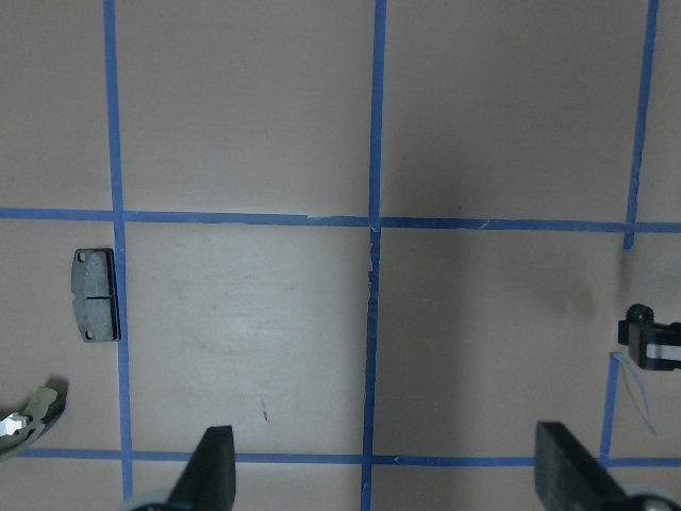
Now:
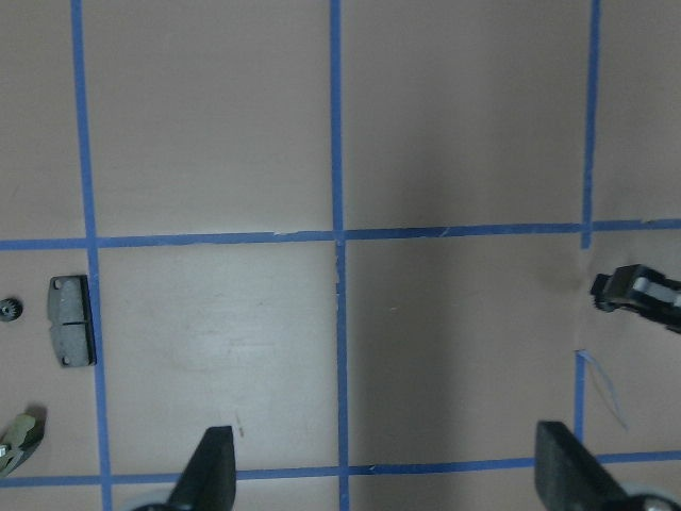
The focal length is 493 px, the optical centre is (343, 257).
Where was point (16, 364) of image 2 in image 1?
[39, 336]
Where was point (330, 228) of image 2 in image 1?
[366, 214]
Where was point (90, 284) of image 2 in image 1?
[116, 259]
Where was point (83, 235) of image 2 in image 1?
[110, 208]
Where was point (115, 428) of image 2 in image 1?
[137, 405]
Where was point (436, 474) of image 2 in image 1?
[458, 467]
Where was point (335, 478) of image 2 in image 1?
[358, 466]
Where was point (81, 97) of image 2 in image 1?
[114, 63]
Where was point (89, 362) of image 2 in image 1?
[113, 338]
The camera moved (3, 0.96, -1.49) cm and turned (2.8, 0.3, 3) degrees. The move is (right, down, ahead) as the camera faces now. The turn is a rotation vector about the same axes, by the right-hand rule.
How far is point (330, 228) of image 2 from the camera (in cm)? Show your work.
Same point in image 1: (366, 214)
Lens distortion: small
Without the rotation = (366, 214) rotated by (-2.8, -0.3, -3) degrees = (362, 237)
Parallax in x = 362 - 330 = 32 px
Pixels from centre = 362 - 343 = 19 px
Depth = (focal length * move right - pixels from centre * move ahead) / parallax = (493 * 3 - 19 * (-1.49)) / 32 = (1479 - (-28.31)) / 32 = 1507.31 / 32 = 47.1 cm
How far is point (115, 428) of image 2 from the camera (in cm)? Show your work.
Same point in image 1: (137, 405)
Lens distortion: small
Without the rotation = (137, 405) rotated by (-2.8, -0.3, -3) degrees = (139, 443)
Parallax in x = 139 - 115 = 24 px
Pixels from centre = 139 - 343 = -204 px
Depth = (focal length * move right - pixels from centre * move ahead) / parallax = (493 * 3 - (-204) * (-1.49)) / 24 = (1479 - 303.96) / 24 = 1175.04 / 24 = 49.0 cm
